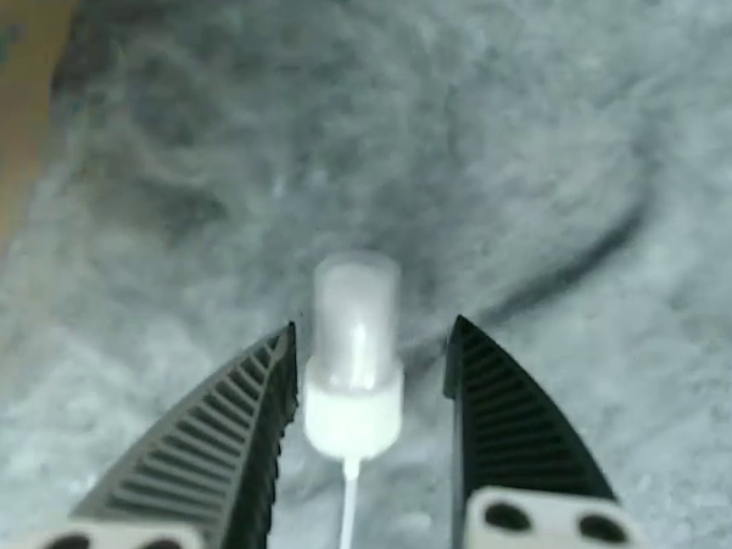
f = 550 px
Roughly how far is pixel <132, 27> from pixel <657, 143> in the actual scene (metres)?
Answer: 0.103 m
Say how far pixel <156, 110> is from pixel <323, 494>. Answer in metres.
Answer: 0.120 m
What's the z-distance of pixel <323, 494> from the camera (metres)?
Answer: 0.168 m
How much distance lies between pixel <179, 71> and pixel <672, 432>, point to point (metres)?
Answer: 0.158 m
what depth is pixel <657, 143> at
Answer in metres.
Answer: 0.113 m
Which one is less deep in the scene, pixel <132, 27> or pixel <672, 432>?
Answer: Pixel <132, 27>
